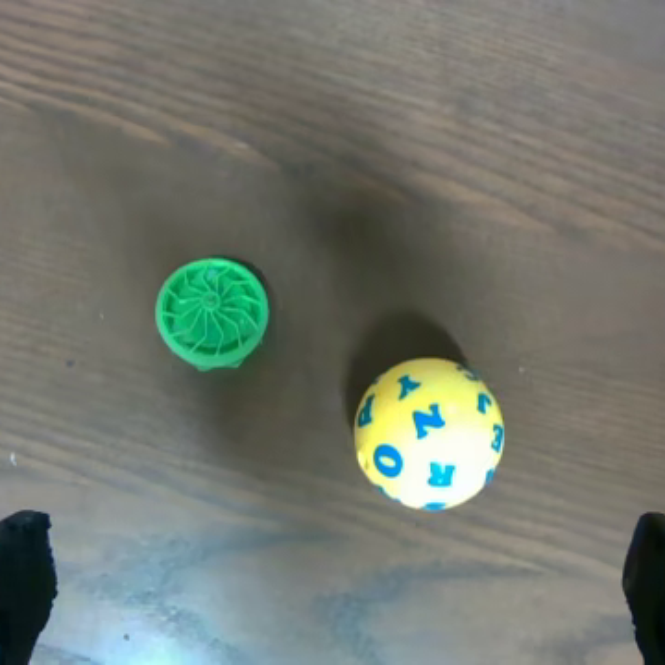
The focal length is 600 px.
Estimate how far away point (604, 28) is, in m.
0.39
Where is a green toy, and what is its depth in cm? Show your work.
Location: (213, 313)
Edges: (156, 314), (268, 314)
Size in pixels = 268 - 156 = 112 px
Physical size ≈ 5.2 cm
Depth = focal length × physical size / size in pixels = 600 × 5.2 / 112 = 27.9 cm
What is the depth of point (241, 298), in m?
0.28
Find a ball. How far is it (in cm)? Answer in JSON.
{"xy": [429, 431], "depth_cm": 23.9}
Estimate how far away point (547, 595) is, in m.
0.29
